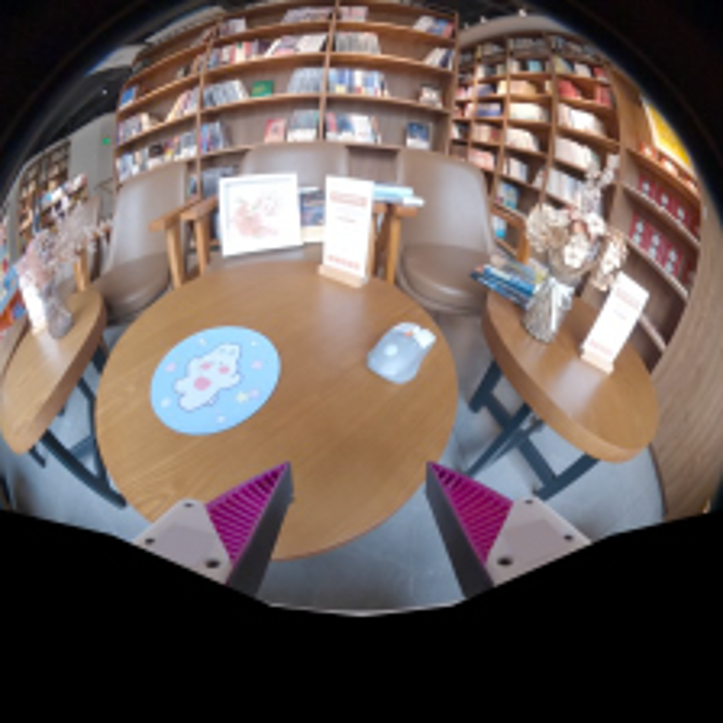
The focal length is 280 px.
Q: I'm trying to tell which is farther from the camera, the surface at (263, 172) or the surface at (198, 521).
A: the surface at (263, 172)
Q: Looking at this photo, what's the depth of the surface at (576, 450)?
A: 928 mm
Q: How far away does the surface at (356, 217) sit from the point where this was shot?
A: 479 mm
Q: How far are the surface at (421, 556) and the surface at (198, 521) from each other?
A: 790 mm
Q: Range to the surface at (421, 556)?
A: 645 mm
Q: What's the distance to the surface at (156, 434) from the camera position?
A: 275 mm
